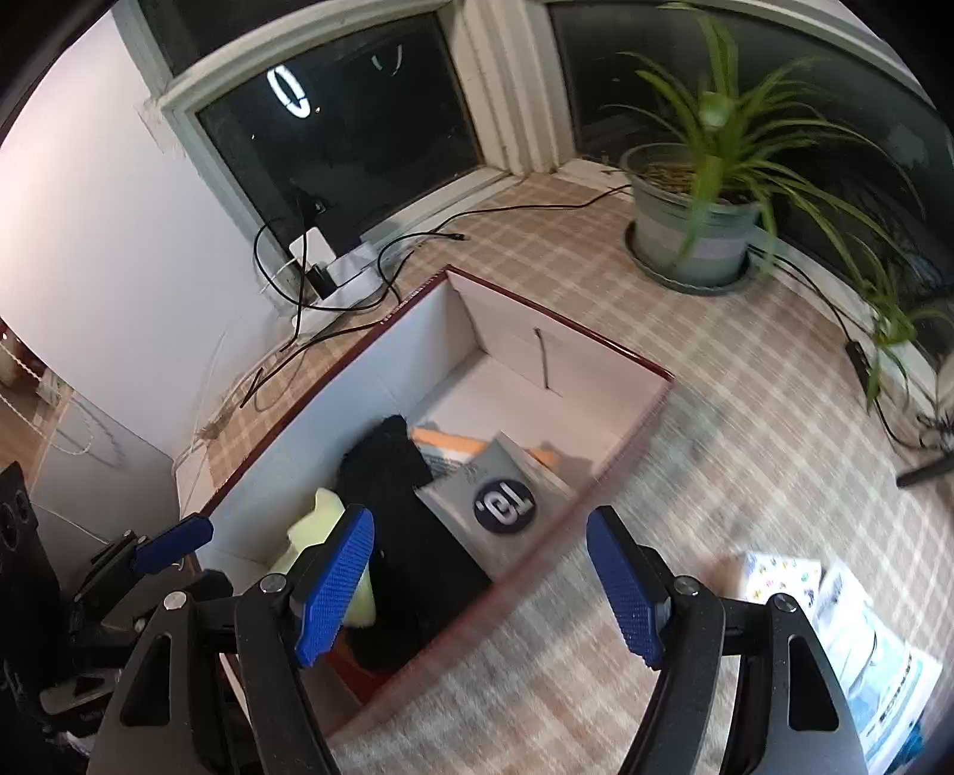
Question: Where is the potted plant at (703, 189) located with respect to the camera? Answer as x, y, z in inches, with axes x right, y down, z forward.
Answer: (6.0, -6.0, 7.1)

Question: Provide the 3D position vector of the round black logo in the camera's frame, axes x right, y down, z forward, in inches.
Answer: (0.6, 2.1, 8.3)

